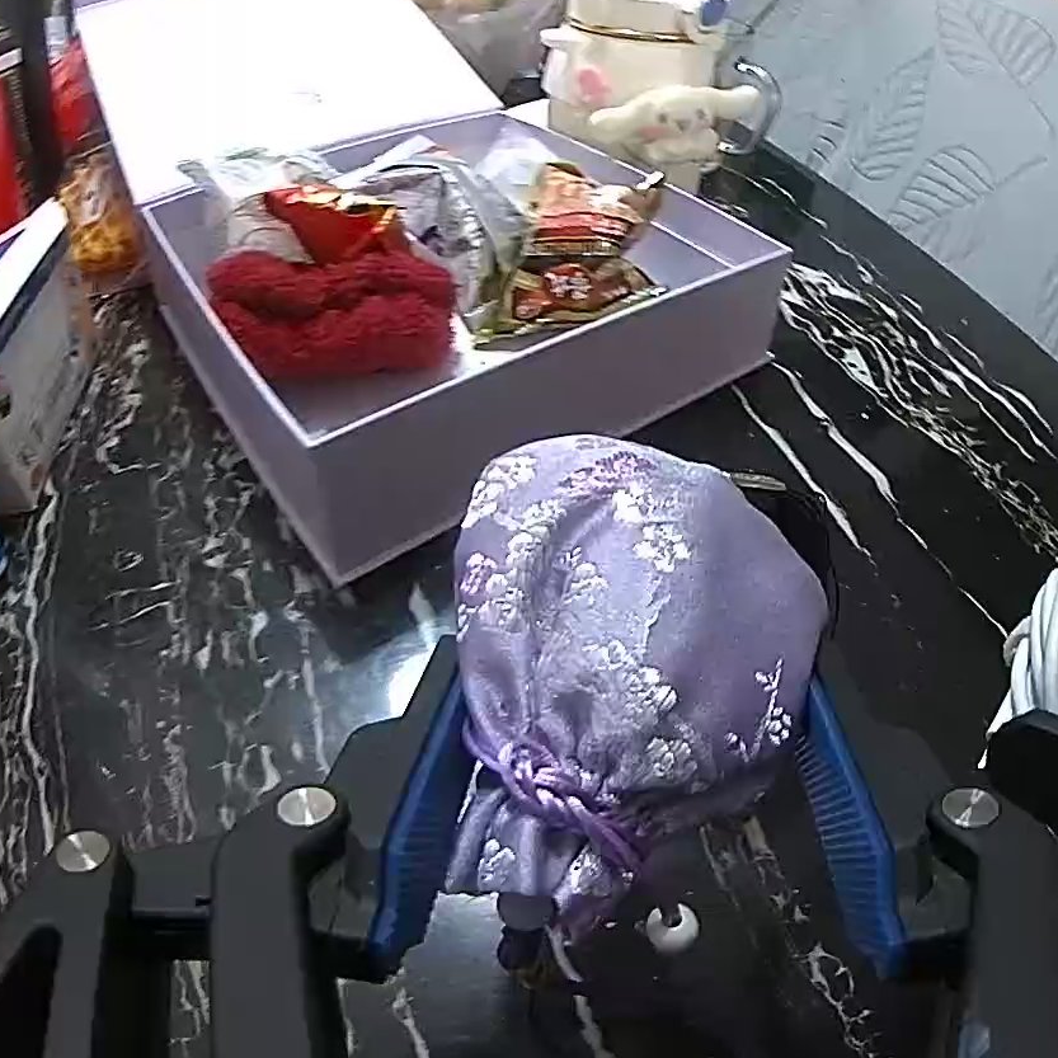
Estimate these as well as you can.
Pushing the lavender box near (234, 22) to the purple brocade drawstring pouch near (635, 617) moves it, in depth from the camera, closer
The horizontal direction the lavender box near (234, 22) must move in the image to reach the purple brocade drawstring pouch near (635, 617) is right.
Sliding the lavender box near (234, 22) over to the purple brocade drawstring pouch near (635, 617) would move it in the image in this vertical direction: down.
